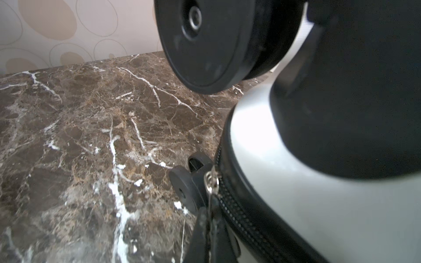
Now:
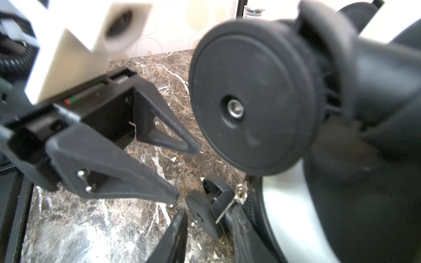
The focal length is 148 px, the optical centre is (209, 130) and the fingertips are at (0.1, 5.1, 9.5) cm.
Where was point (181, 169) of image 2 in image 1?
[148, 195]
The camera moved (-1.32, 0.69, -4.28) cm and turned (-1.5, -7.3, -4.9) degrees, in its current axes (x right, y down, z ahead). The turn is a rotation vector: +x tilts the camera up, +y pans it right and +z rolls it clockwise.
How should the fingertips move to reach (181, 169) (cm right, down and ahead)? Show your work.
Same point in image 1: (148, 195)
Lens distortion: small
Corrected for the turn = (148, 195) rotated by (1.5, 7.3, 4.9) degrees = (165, 183)
Parallax in x = 165 - 181 = -16 px
Pixels from centre = 165 - 209 = -44 px
Depth = (focal length * move right - pixels from centre * move ahead) / parallax = (148 * (-1.32) - (-44) * (-4.28)) / (-16) = (-195.36 - 188.32) / (-16) = -383.68 / (-16) = 24.0 cm
Right of the camera: about -4.7 cm
Down from the camera: about 5.9 cm
From the fingertips = (right, down, depth) - fingertips = (-4.7, 5.9, 24.0) - (0.1, 5.1, 9.5) = (-4.8, 0.8, 14.5) cm
Between the fingers? no
